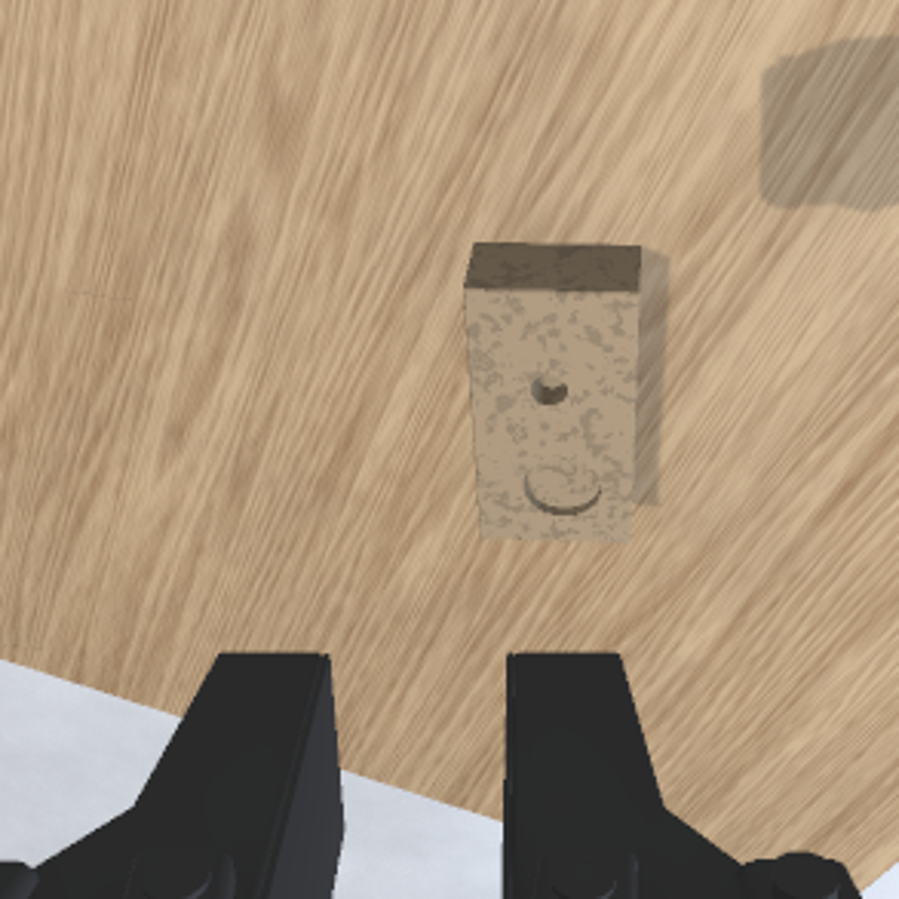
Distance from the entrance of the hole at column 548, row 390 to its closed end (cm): 0.7
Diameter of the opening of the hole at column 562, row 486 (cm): 2.0
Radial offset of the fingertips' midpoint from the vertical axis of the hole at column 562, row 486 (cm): 10.6
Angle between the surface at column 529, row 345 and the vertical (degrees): 90
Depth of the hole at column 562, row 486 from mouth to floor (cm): 0.3
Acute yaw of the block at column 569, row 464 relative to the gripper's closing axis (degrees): 89
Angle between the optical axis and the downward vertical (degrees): 40
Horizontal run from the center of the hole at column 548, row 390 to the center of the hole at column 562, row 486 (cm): 3.0
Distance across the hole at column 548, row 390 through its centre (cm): 0.9
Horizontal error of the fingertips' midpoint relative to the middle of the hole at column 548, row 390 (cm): 7.6
